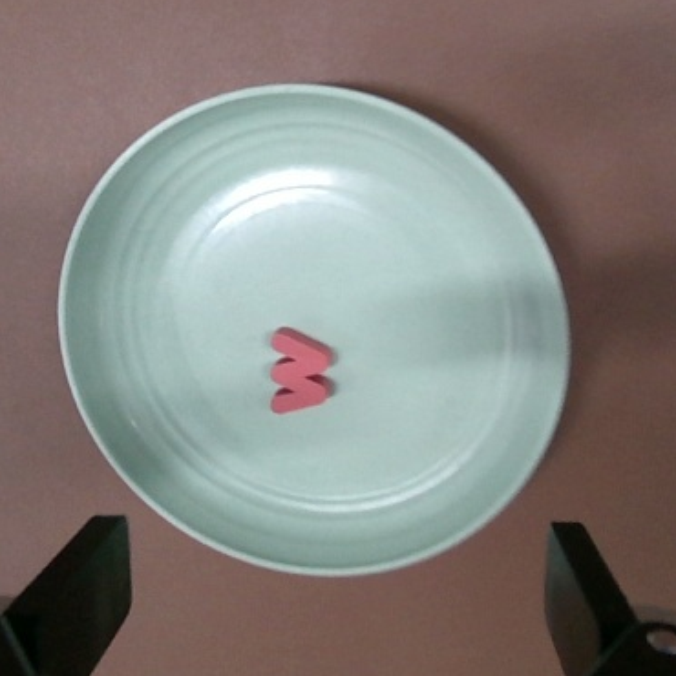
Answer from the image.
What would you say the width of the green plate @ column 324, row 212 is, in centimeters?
19.6 cm wide.
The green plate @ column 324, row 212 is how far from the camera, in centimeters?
About 27.9 cm.
